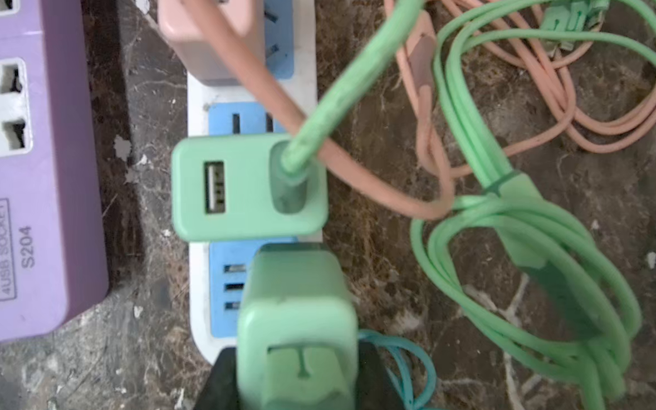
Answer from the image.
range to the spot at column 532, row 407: 19.2 cm
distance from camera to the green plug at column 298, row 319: 8.1 cm
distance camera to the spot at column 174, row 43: 9.4 cm
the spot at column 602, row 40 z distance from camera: 18.7 cm
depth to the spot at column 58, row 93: 13.2 cm
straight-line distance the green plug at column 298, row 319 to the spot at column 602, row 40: 20.2 cm
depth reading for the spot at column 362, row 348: 9.6 cm
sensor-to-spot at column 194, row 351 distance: 17.0 cm
